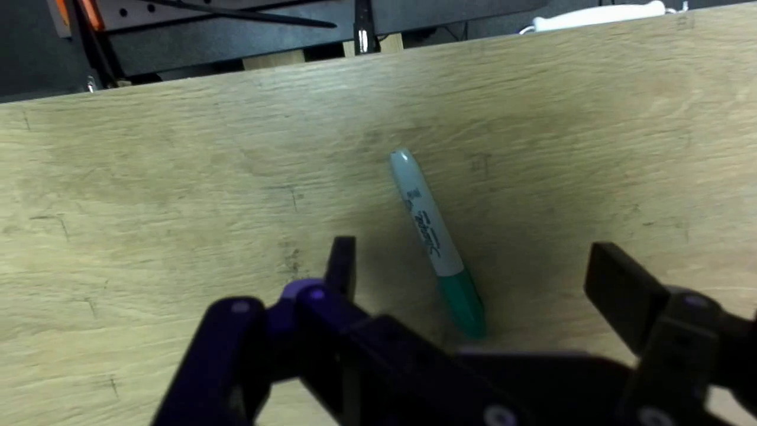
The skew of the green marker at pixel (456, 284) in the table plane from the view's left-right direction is 64°.
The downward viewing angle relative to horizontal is 75°.
